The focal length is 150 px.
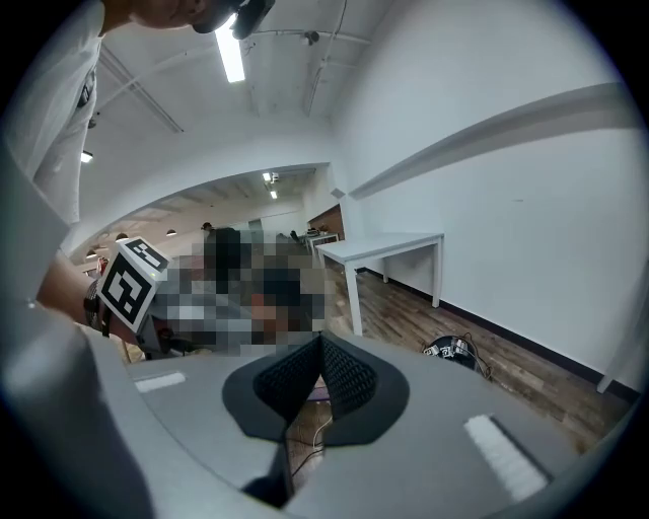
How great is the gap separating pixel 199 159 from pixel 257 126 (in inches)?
47.62

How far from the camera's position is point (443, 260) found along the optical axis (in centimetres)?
124.2

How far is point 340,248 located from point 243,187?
5289 mm

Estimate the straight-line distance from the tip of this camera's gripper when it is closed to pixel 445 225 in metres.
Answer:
1.552

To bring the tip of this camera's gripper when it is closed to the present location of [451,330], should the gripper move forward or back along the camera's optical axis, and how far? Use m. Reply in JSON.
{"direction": "forward", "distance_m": 0.872}

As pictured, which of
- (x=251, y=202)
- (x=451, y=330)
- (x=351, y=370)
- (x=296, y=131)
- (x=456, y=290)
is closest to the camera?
(x=351, y=370)

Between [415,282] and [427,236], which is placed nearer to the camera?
[427,236]

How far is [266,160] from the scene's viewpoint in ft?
7.526

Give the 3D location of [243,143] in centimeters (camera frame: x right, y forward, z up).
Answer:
(-141.5, 214.9, 199.9)

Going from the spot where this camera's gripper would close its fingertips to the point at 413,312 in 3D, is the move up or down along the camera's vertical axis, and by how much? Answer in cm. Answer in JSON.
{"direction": "down", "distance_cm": 52.9}

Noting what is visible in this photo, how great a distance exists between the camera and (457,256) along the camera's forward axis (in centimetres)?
108.1

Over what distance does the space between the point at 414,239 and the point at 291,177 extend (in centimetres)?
527.1

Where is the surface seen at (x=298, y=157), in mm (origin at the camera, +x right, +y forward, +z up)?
(-448, 2409, 1751)

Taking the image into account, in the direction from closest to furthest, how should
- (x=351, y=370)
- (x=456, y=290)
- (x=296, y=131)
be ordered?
(x=351, y=370) < (x=456, y=290) < (x=296, y=131)

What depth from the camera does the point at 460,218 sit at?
3.221ft

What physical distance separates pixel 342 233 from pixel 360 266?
113.3 centimetres

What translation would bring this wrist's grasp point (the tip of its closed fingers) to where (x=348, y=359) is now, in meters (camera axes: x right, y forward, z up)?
(0.021, -0.031, -0.005)

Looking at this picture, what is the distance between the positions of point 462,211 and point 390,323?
1175 mm

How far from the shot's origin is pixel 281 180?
516.2cm

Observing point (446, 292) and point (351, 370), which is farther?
point (446, 292)

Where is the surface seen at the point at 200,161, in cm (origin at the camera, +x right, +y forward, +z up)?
(-221.2, 201.7, 169.6)

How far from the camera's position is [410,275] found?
1748mm

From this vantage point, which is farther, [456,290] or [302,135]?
[302,135]

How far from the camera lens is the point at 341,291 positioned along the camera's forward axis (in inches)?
89.11

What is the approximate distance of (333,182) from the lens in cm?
264.0

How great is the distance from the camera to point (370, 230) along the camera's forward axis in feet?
8.084

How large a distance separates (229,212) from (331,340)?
6.205 m
